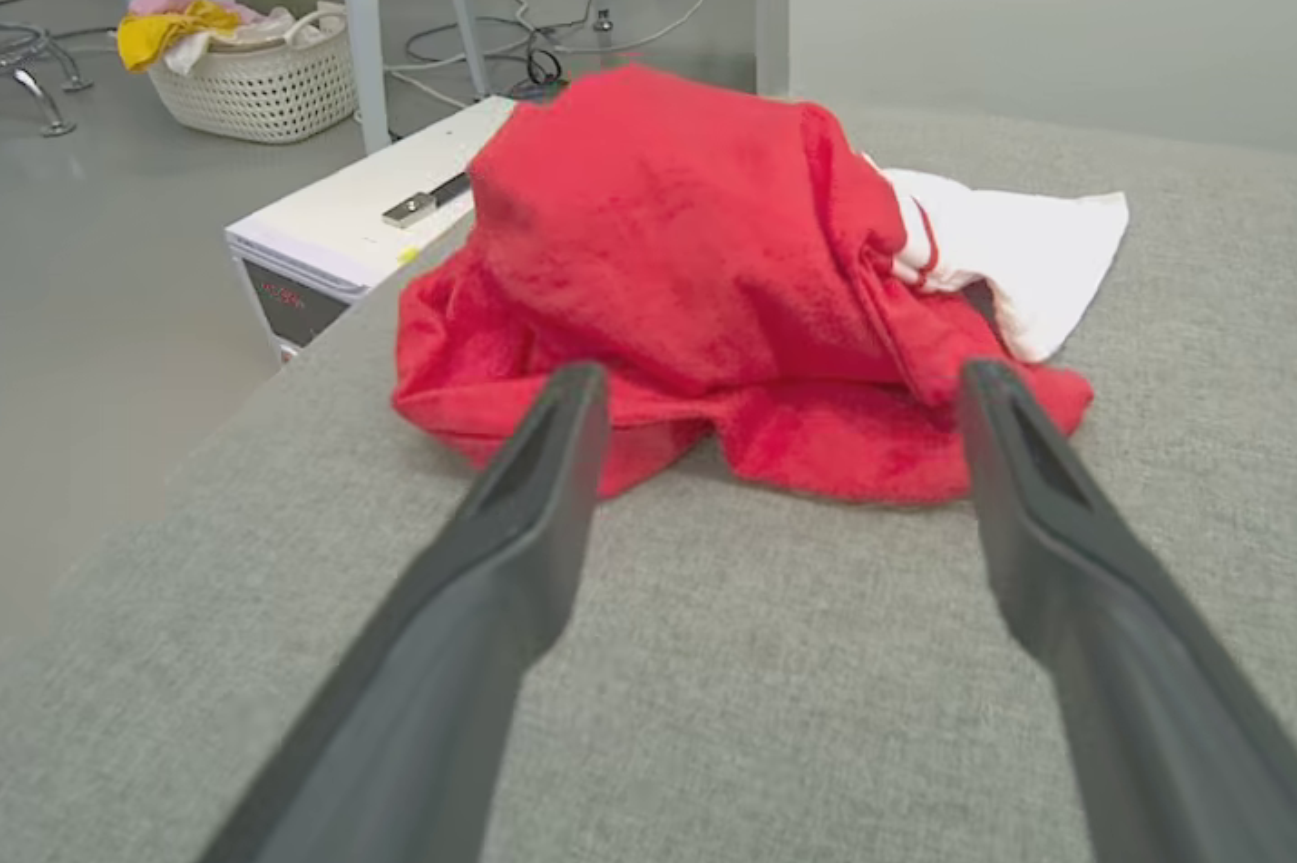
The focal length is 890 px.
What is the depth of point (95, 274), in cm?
106.8
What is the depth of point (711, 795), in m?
0.191
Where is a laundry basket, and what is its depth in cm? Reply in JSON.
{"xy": [267, 73], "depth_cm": 118.6}
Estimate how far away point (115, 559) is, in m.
0.263
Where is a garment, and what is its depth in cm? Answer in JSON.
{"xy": [692, 252], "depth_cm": 23.5}
